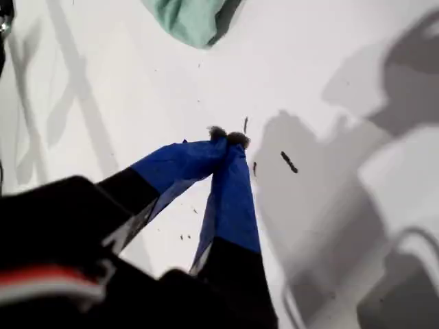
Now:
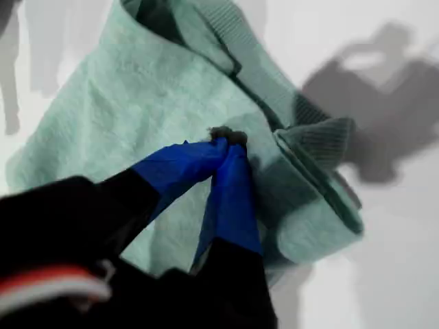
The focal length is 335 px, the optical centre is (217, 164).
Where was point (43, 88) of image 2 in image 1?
out of view
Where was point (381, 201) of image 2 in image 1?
out of view
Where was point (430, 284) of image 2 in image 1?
out of view
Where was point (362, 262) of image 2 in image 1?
out of view
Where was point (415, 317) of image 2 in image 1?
out of view
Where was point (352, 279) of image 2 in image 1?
out of view
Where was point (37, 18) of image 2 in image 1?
out of view
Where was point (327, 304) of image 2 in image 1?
out of view
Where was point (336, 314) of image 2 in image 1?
out of view
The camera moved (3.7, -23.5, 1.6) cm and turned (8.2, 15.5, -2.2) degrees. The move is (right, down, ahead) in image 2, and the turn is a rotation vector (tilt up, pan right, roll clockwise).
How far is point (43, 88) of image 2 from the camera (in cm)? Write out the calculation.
In image 1: out of view, so can't triangulate
Depth ≈ 29.1 cm
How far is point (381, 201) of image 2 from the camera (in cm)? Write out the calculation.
In image 1: out of view, so can't triangulate
Depth ≈ 16.1 cm
